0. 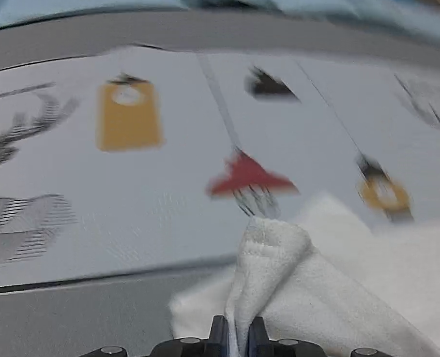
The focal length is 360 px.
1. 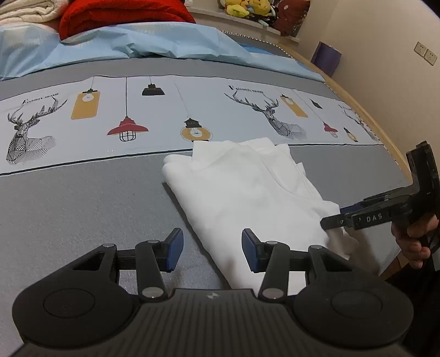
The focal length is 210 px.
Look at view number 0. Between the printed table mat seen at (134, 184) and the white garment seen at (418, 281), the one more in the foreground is the white garment.
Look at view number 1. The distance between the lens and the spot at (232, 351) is 3.8 cm.
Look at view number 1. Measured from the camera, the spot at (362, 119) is 82.1 cm away.
